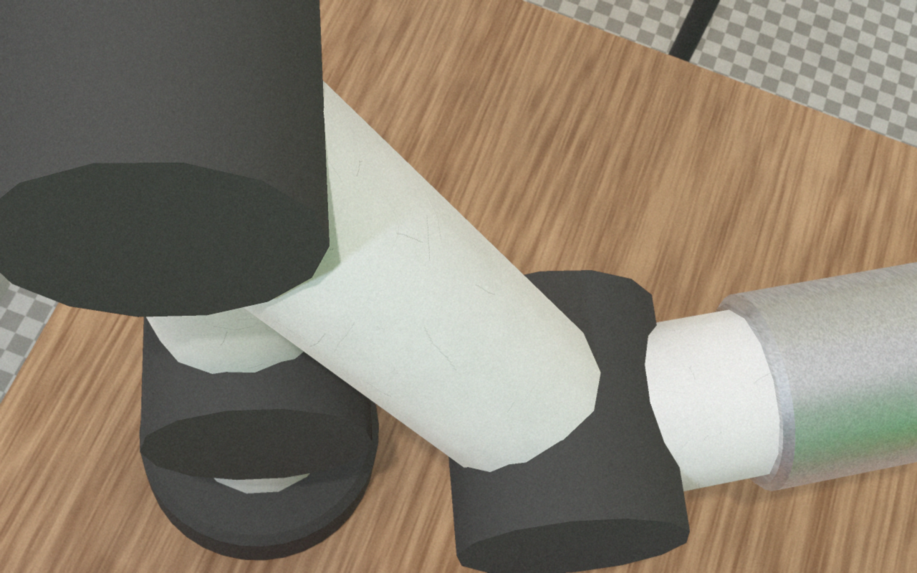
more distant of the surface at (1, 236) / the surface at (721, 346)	the surface at (721, 346)
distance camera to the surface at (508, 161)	26in
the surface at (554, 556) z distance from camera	17in
